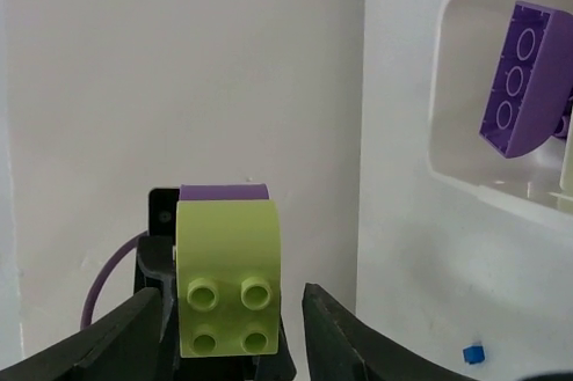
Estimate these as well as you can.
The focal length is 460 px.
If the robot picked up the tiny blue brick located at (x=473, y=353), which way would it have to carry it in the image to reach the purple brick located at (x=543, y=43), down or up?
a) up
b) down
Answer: a
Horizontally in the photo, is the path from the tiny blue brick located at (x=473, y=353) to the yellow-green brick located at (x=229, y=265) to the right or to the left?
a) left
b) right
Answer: a
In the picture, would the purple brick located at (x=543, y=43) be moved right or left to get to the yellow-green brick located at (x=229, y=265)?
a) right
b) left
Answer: b
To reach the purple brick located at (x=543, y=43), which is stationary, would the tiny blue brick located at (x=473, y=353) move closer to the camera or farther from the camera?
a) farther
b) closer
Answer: b
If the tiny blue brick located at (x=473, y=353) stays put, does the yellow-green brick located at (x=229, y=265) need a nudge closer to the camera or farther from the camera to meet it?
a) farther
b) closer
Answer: a
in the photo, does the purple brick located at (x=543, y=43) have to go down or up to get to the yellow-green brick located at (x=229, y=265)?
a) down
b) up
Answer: a
